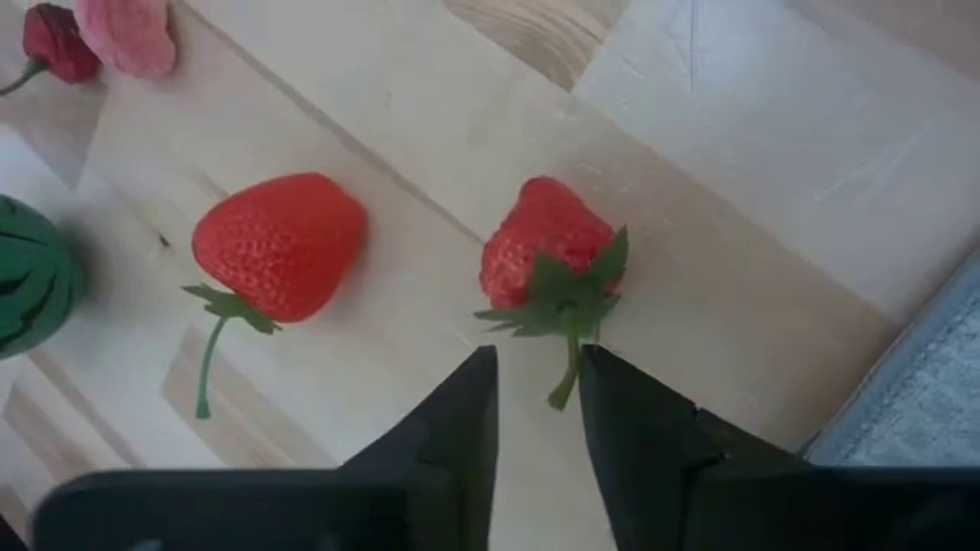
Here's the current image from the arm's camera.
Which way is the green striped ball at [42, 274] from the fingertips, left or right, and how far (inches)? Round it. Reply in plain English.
The side-to-side move that centers the gripper on the green striped ball at [42, 274] is 7 inches left.
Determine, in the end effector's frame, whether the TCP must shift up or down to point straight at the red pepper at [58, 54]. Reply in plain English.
To aim directly at the red pepper at [58, 54], the end effector must shift, in its own frame, up.
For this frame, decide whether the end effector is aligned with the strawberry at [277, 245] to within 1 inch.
Nope
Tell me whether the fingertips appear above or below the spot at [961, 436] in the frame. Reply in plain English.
The fingertips appear above the spot at [961, 436] in the frame.
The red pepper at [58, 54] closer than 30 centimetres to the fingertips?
Yep
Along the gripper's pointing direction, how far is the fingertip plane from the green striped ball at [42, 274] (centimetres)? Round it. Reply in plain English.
Counting only the direction the gripper points, the green striped ball at [42, 274] is ahead of the jaw tips by 6 centimetres.
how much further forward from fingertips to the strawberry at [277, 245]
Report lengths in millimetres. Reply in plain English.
Along where the gripper points, the separation between its tips and the strawberry at [277, 245] is 26 millimetres.
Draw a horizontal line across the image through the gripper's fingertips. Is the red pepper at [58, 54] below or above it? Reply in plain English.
The red pepper at [58, 54] appears above the gripper's fingertips in the image.
